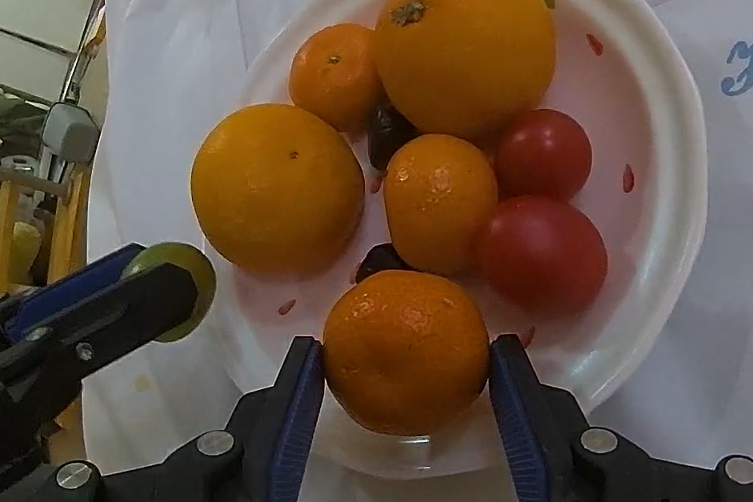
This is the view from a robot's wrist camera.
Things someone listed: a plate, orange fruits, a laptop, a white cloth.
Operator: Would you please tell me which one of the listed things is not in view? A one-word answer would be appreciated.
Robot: Laptop
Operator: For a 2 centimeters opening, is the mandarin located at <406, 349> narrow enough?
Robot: no
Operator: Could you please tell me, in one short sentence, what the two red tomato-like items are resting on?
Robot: They are resting on the white plate.
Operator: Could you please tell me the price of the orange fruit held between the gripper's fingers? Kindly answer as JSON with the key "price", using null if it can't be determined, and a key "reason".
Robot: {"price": null, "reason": "The price can't be told from the photo."}
